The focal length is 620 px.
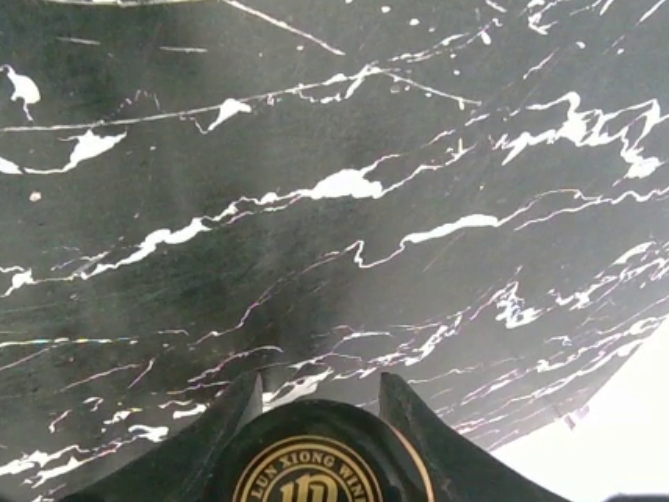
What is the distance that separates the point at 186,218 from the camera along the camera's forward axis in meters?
0.175

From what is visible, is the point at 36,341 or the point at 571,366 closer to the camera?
the point at 36,341

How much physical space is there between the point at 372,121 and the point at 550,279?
0.187m

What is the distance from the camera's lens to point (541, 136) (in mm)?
228

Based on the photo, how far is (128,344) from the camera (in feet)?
0.667

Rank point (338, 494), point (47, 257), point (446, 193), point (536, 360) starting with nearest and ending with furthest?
point (338, 494), point (47, 257), point (446, 193), point (536, 360)

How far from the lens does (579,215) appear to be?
0.289 meters

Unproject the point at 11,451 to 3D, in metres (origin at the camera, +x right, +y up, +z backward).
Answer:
(-0.118, -0.073, -0.215)

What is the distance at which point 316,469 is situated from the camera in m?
0.082

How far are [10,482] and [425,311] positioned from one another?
0.621ft

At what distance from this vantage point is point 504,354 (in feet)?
1.254

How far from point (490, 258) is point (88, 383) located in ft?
0.578

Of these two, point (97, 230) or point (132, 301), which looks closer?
point (97, 230)

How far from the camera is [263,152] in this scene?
6.73 inches

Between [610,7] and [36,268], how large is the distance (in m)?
0.185

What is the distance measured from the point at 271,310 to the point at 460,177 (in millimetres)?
84

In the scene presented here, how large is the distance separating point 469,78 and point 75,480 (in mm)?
220

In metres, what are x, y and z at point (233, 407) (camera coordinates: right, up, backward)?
(-0.019, -0.030, -0.114)

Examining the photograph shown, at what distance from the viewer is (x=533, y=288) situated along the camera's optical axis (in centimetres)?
32.7

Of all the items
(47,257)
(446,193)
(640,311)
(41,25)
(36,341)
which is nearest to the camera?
(41,25)

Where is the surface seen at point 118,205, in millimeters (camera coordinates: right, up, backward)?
(-56, 12, -160)

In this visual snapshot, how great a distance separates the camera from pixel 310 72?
160mm

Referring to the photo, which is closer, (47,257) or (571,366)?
(47,257)
